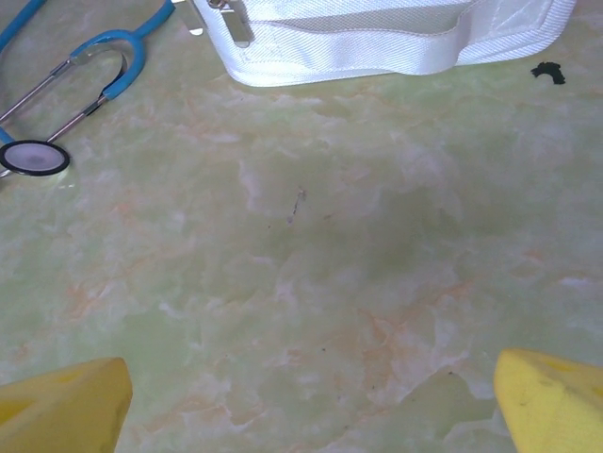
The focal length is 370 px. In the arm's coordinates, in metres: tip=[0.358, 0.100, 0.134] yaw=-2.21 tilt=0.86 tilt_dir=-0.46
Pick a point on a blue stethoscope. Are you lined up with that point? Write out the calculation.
Blue stethoscope: pixel (32, 158)
Where the gripper would land if lowered straight down: (357, 377)
Error right in the image ≈ -0.239 m
Error up in the image ≈ 0.166 m
Image right, in the arm's axes = (cos(yaw), sin(yaw)) = (cos(-2.21), sin(-2.21)) = (-0.597, -0.803)
Image up, in the arm's axes = (-sin(yaw), cos(yaw)) = (0.803, -0.597)
Move = error right × image right + error up × image up = -0.239 × (-0.597, -0.803) + 0.166 × (0.803, -0.597) = (0.276, 0.093) m
Goal = tip + move = (0.358, 0.100) + (0.276, 0.093) = (0.634, 0.193) m
Distance to move = √(0.276² + 0.093²) = 0.291 m
Lined up (within 0.02 m)? 0.291 ≥ 0.02, so no
